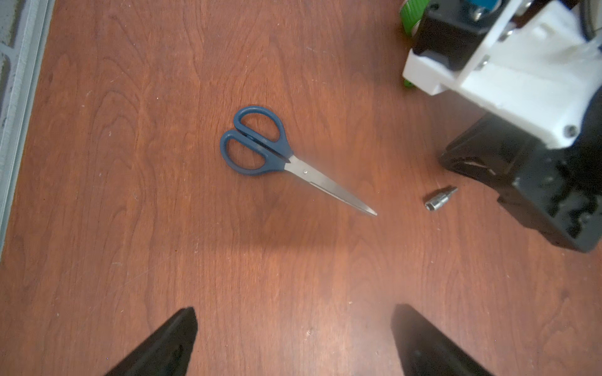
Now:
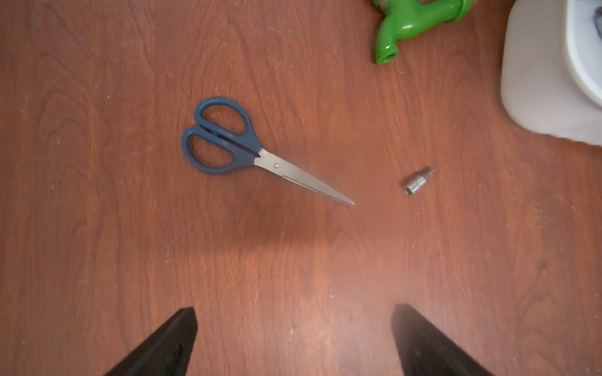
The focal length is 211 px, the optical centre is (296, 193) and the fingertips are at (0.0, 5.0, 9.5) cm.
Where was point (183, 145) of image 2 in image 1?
[220, 146]
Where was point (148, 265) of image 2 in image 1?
[178, 254]
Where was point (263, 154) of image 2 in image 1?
[293, 160]
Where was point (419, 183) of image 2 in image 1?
[441, 200]
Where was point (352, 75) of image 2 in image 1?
[381, 95]
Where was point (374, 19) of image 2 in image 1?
[405, 45]
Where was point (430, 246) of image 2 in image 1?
[449, 263]
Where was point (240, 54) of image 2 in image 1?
[278, 68]
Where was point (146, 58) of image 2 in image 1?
[194, 67]
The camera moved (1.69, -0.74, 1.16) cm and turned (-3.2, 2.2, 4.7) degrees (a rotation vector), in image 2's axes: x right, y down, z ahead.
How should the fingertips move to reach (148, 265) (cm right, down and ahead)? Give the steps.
Match in image 1: (178, 254)
Lens distortion: small
Corrected for the turn = (178, 254) rotated by (3.2, -2.2, -4.7) degrees = (174, 252)
Parallax in x = 174 - 148 = 26 px
Pixels from centre = 174 - 296 = -122 px
Depth = (focal length * move right - pixels from centre * move ahead) / parallax = (211 * 1.69 - (-122) * 1.16) / 26 = (356.59 - (-141.52)) / 26 = 498.11 / 26 = 19.2 cm
Right of the camera ~ -13.5 cm
Down from the camera ~ 6.2 cm
From the fingertips = (right, down, depth) - fingertips = (-13.5, 6.2, 19.2) - (0.0, 5.0, 9.5) = (-13.5, 1.2, 9.7) cm
Between the fingers? no
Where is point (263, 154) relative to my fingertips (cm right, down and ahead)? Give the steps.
Match in image 1: (293, 160)
Lens distortion: small
Corrected for the turn = (293, 160) rotated by (3.2, -2.2, -4.7) degrees = (282, 148)
Parallax in x = 282 - 263 = 19 px
Pixels from centre = 282 - 296 = -14 px
Depth = (focal length * move right - pixels from centre * move ahead) / parallax = (211 * 1.69 - (-14) * 1.16) / 19 = (356.59 - (-16.24)) / 19 = 372.83 / 19 = 19.6 cm
Right of the camera ~ -3.1 cm
Down from the camera ~ -3.3 cm
From the fingertips = (right, down, depth) - fingertips = (-3.1, -3.3, 19.6) - (0.0, 5.0, 9.5) = (-3.1, -8.3, 10.1) cm
Between the fingers? no
